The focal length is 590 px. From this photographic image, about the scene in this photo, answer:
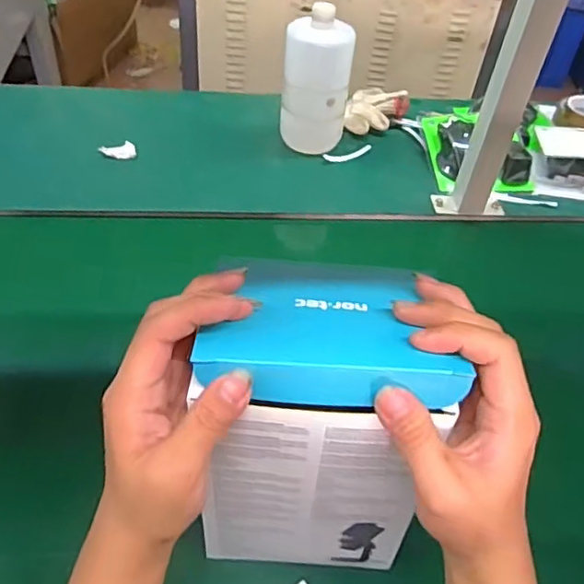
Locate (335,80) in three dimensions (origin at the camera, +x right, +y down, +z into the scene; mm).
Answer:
(62, -301, 836)

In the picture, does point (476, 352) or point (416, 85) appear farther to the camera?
point (416, 85)

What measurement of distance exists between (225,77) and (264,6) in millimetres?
257

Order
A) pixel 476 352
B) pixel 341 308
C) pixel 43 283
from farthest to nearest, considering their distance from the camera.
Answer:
pixel 43 283
pixel 341 308
pixel 476 352

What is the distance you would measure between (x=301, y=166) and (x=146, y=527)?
2.222ft

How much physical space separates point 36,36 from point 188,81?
61.8 cm

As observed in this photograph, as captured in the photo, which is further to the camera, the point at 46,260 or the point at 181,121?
the point at 181,121

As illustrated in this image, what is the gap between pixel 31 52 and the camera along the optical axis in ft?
6.899

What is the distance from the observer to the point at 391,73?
194.8 cm

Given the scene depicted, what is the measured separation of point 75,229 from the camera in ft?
2.519

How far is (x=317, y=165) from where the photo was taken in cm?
89.5

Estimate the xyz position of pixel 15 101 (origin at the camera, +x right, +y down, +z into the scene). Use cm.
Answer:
(-47.2, -32.5, 100.1)

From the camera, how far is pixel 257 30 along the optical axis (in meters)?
1.848

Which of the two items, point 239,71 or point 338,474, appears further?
point 239,71

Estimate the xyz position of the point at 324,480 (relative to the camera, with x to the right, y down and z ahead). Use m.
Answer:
(0.021, 0.121, 0.377)

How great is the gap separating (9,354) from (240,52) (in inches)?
59.41

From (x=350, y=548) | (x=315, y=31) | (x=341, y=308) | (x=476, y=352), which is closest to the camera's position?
(x=476, y=352)

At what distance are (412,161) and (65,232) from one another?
51.9cm

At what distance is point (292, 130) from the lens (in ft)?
2.955

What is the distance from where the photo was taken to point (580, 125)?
0.987 m

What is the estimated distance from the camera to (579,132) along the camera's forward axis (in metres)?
0.977

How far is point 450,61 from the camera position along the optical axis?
6.177ft

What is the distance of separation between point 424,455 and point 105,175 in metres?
0.676
